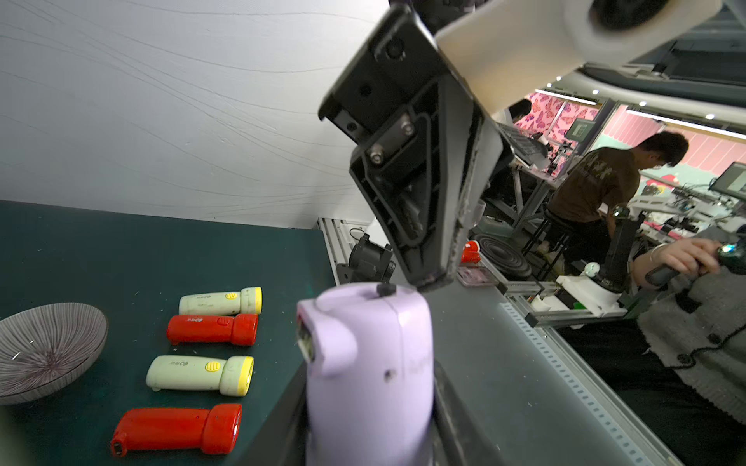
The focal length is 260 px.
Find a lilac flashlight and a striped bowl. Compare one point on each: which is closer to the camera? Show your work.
Lilac flashlight: pixel (363, 327), depth ~ 6.6 cm
Striped bowl: pixel (74, 338), depth ~ 34.0 cm
Compare the depths: 6.6 < 34.0
Closer to the camera: lilac flashlight
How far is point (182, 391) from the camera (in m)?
0.349
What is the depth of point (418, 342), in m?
0.071
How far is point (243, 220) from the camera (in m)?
0.739
